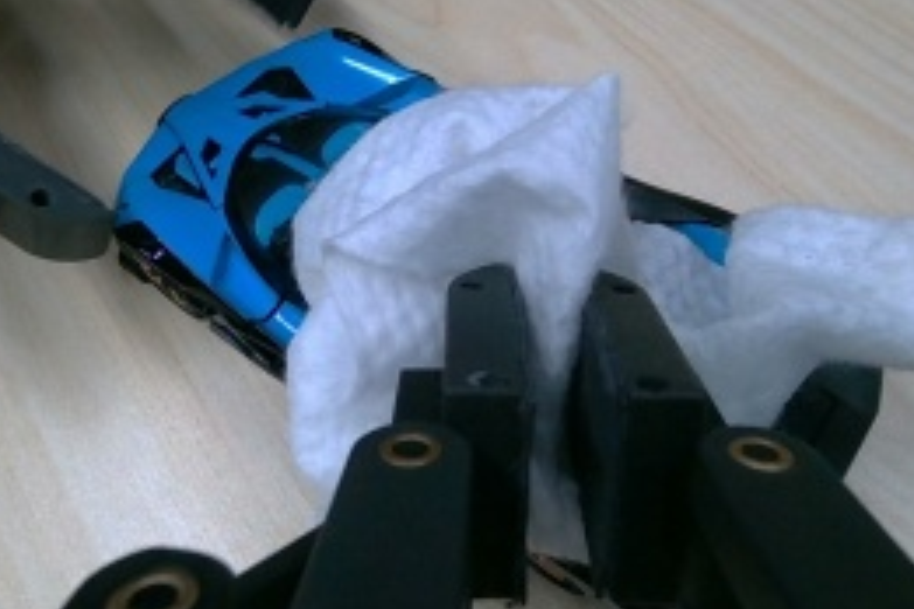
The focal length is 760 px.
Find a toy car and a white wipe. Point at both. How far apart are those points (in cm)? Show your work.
Toy car: pixel (250, 138), depth ≈ 15.6 cm
White wipe: pixel (474, 183), depth ≈ 9.3 cm
Difference in the image plane ≈ 4.8 cm
Depth difference = 15.6 - 9.3 = 6.3 cm
Total distance = √(difference in the image plane² + depth difference²) = √(4.8² + 6.3²) = 7.9 cm
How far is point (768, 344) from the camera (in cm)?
9.5
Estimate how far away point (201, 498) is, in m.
0.141
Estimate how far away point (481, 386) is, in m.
0.072
